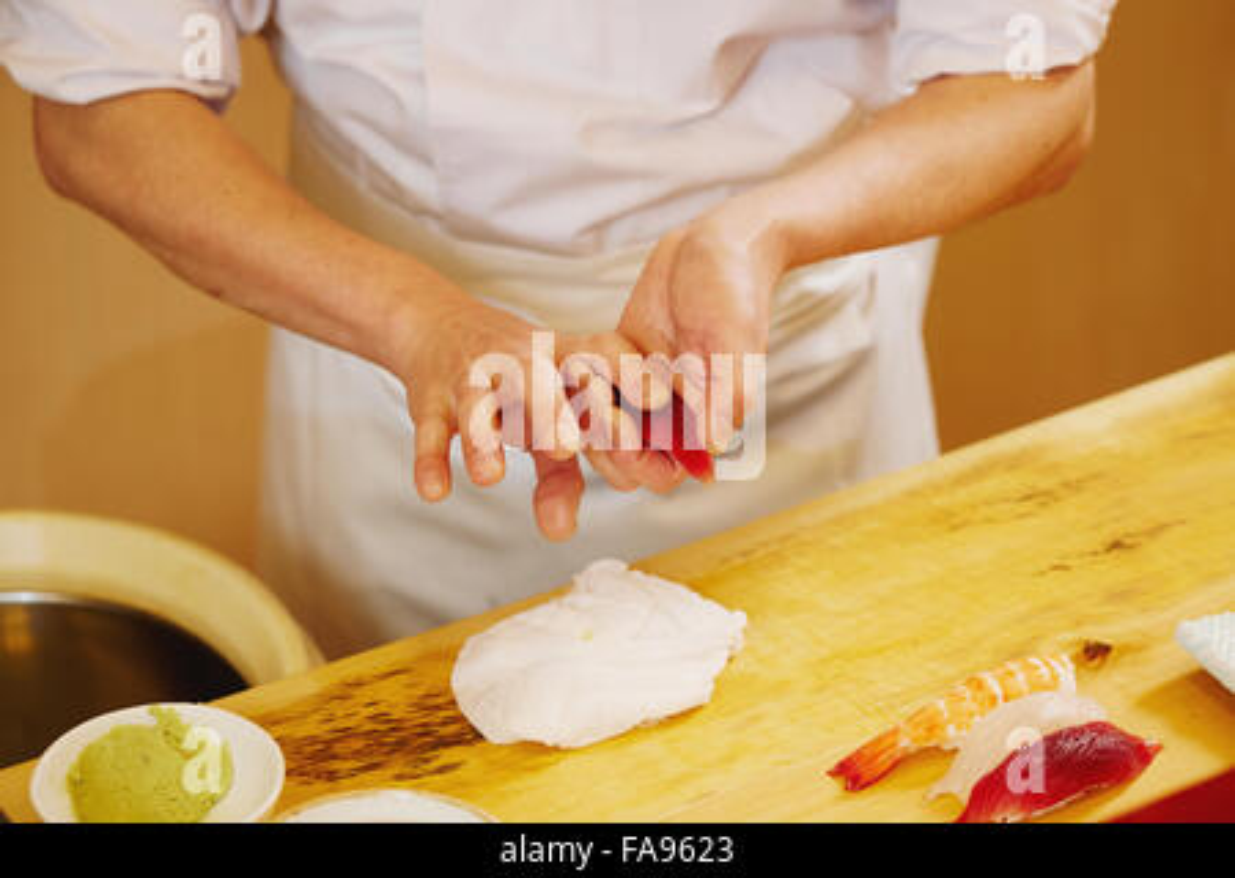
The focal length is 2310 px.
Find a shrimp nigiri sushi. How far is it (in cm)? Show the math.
Location: (953, 717)
Endpoints: (830, 775), (1066, 657)
Size in pixels = sqrt((1066 - 830)^2 + (775 - 657)^2) = 264 px
Real size: about 10.9 cm
Depth = focal length * real size / size in pixels = 2310 * 10.9 / 264 = 95.4 cm
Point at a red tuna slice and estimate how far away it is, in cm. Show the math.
Location: (1057, 772)
Endpoints: (959, 819), (1159, 744)
Size in pixels = sqrt((1159 - 959)^2 + (819 - 744)^2) = 214 px
Real size: about 8.4 cm
Depth = focal length * real size / size in pixels = 2310 * 8.4 / 214 = 90.7 cm
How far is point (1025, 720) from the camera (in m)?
0.935
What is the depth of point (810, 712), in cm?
98.3
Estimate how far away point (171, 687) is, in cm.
111.7
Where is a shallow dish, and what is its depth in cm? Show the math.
Location: (231, 731)
Endpoints: (37, 766), (281, 761)
Size in pixels = sqrt((281 - 37)^2 + (766 - 761)^2) = 244 px
Real size: about 9.7 cm
Depth = focal length * real size / size in pixels = 2310 * 9.7 / 244 = 91.8 cm
